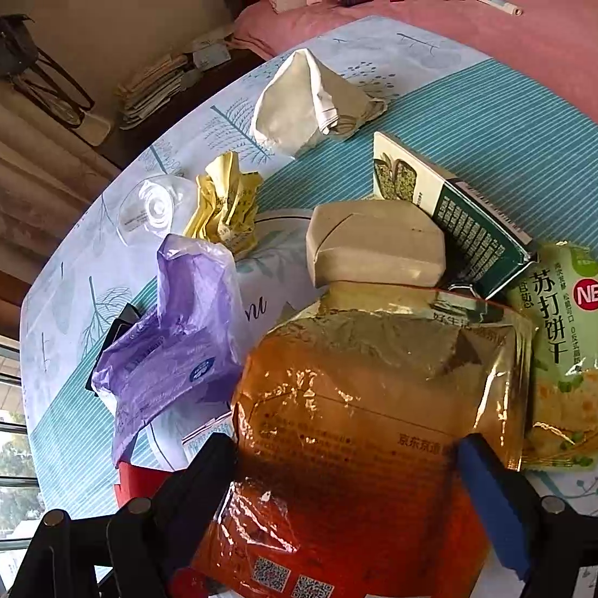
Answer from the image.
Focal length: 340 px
| the green carton at [466, 218] depth value | 0.129 m |
| the white wad at [308, 104] vs the beige box at [379, 246] nearer | the beige box |
| more distant: the green cracker packet at [569, 355] or the orange pouch at [357, 436] | the green cracker packet |
| the beige box at [379, 246] aperture needed | 0.060 m |
